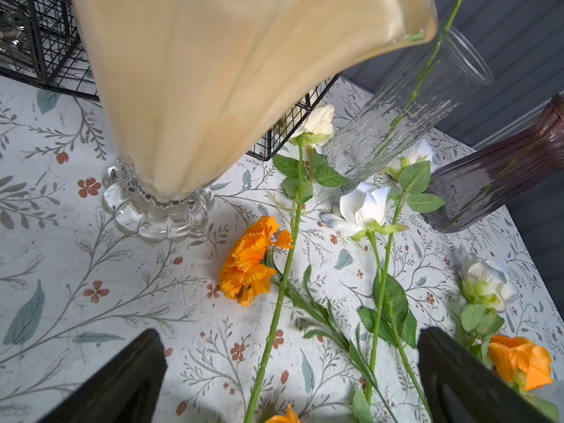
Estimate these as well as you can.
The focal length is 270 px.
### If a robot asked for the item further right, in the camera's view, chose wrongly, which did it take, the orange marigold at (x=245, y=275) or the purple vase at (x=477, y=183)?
the orange marigold

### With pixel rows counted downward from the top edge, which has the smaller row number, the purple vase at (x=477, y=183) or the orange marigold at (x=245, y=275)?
the purple vase

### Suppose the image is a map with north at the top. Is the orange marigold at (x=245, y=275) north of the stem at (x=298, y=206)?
no

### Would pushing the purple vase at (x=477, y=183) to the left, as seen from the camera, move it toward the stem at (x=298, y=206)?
yes

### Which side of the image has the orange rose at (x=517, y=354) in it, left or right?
right

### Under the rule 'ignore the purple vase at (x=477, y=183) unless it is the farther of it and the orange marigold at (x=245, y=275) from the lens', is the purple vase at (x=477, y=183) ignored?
no

